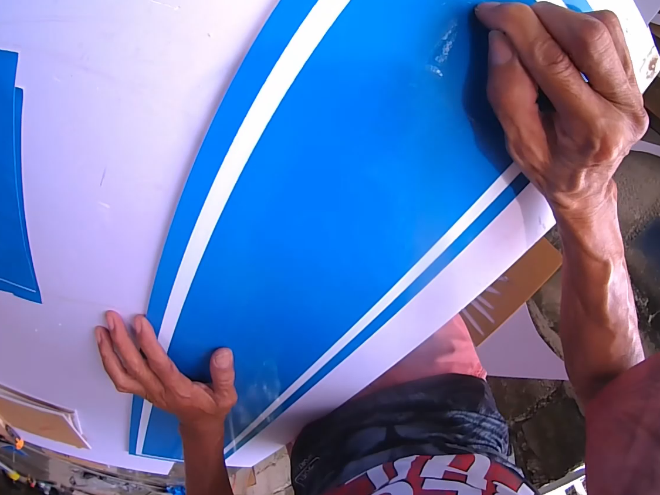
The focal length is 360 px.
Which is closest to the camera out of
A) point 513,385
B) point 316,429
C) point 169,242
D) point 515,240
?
point 169,242

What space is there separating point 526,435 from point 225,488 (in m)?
0.830

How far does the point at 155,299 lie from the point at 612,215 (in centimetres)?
34.0

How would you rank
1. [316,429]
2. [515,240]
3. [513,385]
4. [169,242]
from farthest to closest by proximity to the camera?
[513,385] → [316,429] → [515,240] → [169,242]

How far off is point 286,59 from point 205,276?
156 mm

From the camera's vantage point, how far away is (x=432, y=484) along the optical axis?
22.0 centimetres

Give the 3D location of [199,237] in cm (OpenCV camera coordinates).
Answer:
(-8.3, -0.7, 21.8)

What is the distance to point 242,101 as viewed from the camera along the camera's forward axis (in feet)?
0.532

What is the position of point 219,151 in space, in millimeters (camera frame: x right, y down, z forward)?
(-59, -50, 179)

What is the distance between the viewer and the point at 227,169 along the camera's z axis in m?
0.188

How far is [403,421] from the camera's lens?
0.410m

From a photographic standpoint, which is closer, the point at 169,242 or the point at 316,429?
the point at 169,242

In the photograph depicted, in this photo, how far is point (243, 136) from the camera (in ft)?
0.577

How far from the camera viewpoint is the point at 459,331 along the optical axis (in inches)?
20.21

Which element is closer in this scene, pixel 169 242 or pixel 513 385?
pixel 169 242

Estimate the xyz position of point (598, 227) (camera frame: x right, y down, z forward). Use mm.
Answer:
(176, -15, 191)

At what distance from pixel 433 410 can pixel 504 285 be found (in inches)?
24.73

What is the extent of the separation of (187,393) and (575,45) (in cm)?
37.6

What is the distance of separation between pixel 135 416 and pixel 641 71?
0.672m

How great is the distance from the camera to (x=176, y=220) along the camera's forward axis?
0.675 feet

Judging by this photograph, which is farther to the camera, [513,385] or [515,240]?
[513,385]

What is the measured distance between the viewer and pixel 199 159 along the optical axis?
18.0 centimetres

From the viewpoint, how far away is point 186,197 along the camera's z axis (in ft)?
0.642
